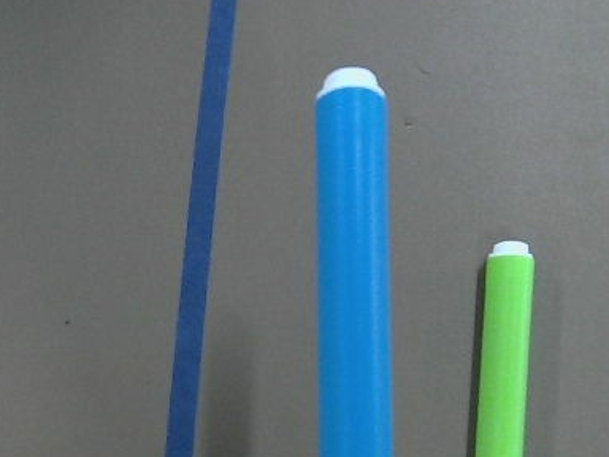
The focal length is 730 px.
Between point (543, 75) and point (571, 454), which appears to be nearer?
point (571, 454)

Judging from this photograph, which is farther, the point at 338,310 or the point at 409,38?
the point at 409,38

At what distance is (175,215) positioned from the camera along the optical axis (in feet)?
0.90

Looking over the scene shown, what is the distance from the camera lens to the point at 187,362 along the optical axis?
261mm

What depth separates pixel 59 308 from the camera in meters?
0.27

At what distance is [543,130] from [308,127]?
8.7 cm

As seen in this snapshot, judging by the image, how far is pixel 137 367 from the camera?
26.1 centimetres

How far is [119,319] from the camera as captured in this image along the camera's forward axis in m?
0.27

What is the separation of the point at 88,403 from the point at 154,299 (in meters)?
0.04

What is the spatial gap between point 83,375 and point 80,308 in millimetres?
25

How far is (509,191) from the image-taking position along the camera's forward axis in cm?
26.9

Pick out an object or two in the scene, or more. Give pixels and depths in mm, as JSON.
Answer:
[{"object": "green marker", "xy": [500, 443], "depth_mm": 236}, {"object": "blue pen", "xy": [354, 318], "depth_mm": 145}]

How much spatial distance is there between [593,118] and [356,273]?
0.549 ft

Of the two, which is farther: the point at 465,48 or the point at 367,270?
the point at 465,48

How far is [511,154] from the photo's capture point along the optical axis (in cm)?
27.3

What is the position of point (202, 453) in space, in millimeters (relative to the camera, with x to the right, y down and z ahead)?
(-36, 79, 253)

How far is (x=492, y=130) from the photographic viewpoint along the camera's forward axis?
27.5cm

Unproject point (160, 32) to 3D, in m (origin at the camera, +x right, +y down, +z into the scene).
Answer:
(-0.056, -0.077, 0.293)
